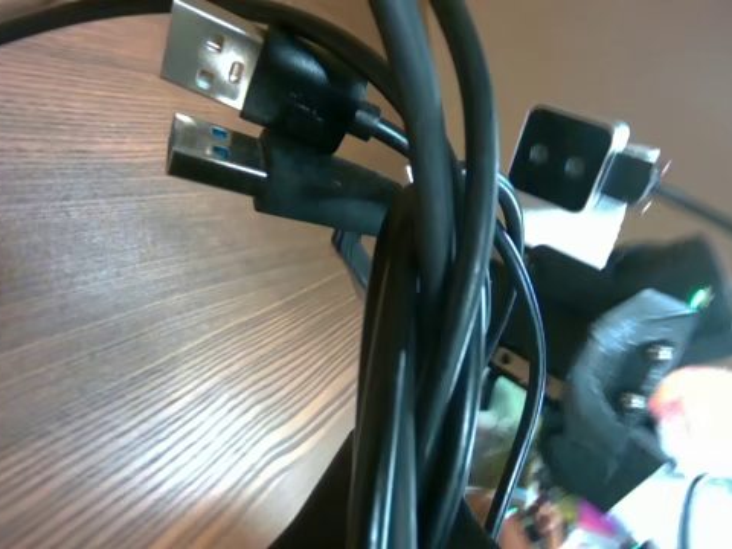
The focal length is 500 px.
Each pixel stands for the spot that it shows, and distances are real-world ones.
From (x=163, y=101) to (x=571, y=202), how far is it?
0.810ft

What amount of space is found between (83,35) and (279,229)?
194mm

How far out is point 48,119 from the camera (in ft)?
0.811

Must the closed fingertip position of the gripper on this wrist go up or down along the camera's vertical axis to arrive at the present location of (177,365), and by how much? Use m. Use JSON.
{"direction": "down", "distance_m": 0.024}

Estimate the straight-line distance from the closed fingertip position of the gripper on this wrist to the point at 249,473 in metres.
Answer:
0.324

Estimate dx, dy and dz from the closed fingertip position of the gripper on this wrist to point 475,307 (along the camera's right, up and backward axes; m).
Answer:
(0.013, 0.029, 0.019)

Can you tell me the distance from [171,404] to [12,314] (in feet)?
0.362

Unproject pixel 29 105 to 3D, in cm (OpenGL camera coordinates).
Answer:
(-15.7, 7.9, -23.9)

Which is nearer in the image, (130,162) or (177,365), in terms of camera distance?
(130,162)

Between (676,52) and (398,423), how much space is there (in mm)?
809

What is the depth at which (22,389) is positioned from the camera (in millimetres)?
235

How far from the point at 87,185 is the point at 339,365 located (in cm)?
30.8

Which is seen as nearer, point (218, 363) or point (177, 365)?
point (177, 365)

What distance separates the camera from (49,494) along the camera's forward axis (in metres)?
0.246

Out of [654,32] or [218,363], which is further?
[654,32]

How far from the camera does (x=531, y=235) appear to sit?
0.232m

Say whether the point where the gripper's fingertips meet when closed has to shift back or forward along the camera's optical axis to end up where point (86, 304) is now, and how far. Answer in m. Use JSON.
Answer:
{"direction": "forward", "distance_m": 0.169}

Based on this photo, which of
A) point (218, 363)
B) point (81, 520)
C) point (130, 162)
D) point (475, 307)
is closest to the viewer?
point (475, 307)

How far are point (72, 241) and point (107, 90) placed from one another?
0.282 ft

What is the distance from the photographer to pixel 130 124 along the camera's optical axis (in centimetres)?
28.9

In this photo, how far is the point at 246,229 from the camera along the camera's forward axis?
1.249 feet

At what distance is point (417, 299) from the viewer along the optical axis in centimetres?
7.7

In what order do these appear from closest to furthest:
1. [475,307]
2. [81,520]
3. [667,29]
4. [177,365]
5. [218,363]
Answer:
[475,307] → [81,520] → [177,365] → [218,363] → [667,29]

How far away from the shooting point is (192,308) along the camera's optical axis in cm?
33.2

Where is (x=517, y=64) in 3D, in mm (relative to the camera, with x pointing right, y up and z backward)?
(235, 323, -748)

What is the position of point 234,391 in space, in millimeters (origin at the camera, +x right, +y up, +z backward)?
(-96, -85, -367)

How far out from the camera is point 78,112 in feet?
0.855
